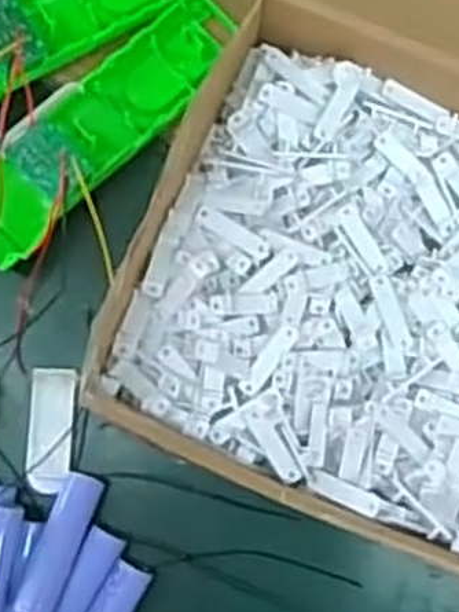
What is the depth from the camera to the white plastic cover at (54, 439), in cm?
45.4
